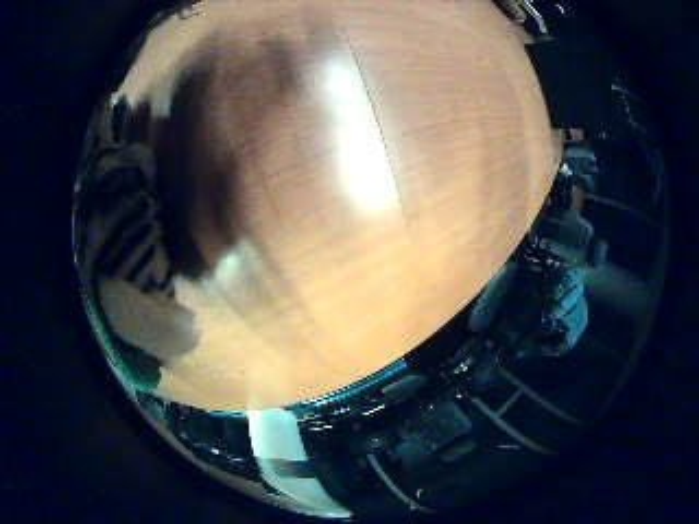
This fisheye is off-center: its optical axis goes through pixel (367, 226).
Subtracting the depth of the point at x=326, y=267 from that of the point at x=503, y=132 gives 45 millimeters.
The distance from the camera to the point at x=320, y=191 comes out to 85 millimeters.
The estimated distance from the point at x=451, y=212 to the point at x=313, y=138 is 116 millimeters.
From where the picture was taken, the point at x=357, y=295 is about 111 millimeters away.
